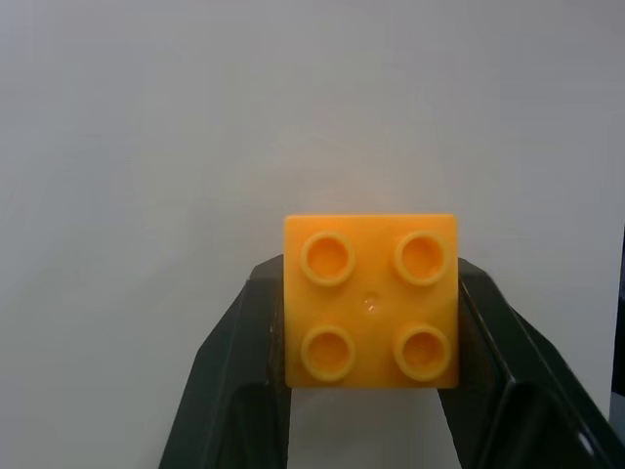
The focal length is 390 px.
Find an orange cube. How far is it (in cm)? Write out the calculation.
Pixel: (371, 299)
Endpoints: (284, 301), (458, 301)
Size in pixels = 458 - 284 = 174 px
Actual size ~ 3.3 cm
Distance = focal length * actual size / size in pixels = 390 * 3.3 / 174 = 7.4 cm
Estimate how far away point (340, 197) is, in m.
0.11
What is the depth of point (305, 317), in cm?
7.4
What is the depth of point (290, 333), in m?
0.07
